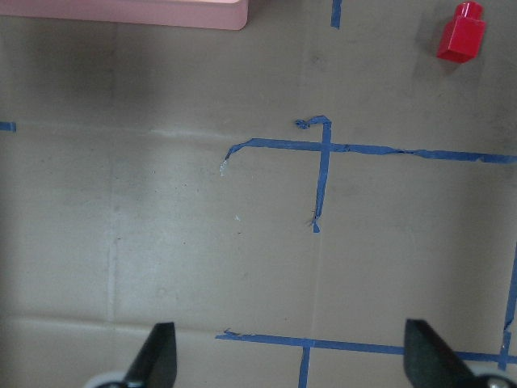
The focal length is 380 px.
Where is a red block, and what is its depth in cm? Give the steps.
Location: (462, 36)
Edges: (446, 26), (481, 37)
Apparent size = sqrt((481 - 446)^2 + (37 - 26)^2) = 37 px
Real size ≈ 3.7 cm
Distance = focal length * real size / apparent size = 380 * 3.7 / 37 = 38.0 cm
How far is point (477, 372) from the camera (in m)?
0.454
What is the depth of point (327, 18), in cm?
41.9
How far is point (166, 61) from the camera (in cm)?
43.0
